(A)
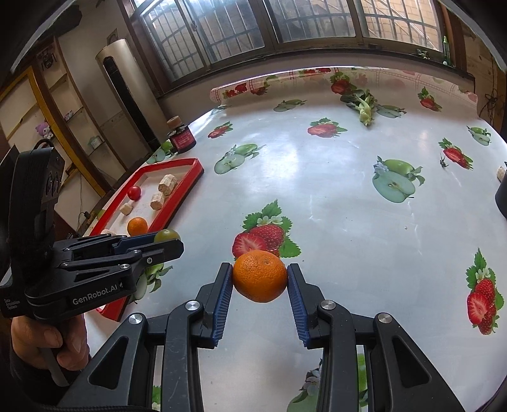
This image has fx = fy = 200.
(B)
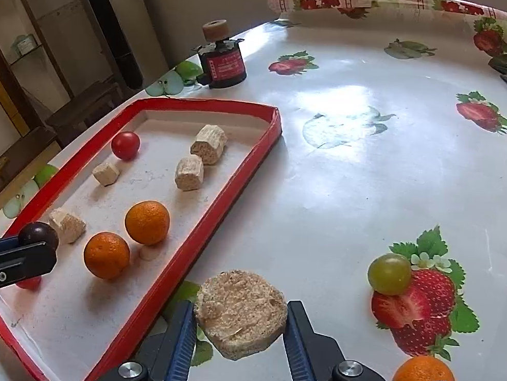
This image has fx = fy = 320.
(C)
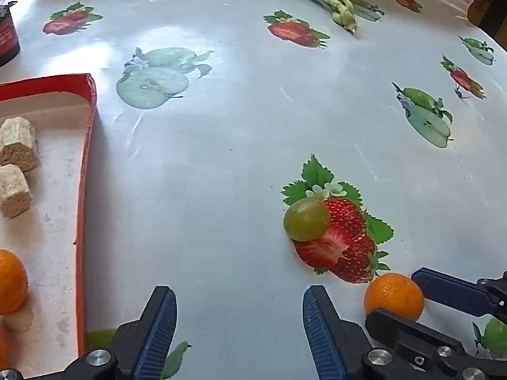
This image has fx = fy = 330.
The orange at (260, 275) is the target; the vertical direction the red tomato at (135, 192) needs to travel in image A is down.
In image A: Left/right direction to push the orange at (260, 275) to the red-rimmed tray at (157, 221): left.
